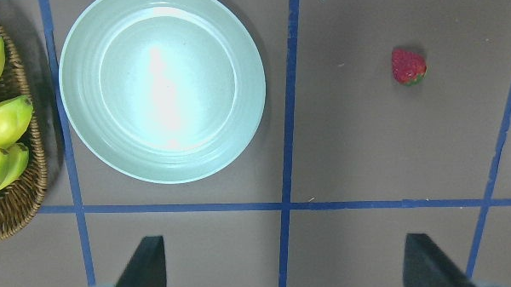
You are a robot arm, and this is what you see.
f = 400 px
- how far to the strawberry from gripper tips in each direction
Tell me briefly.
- Should be 13.0 cm right, 6.7 cm up and 24.7 cm forward.
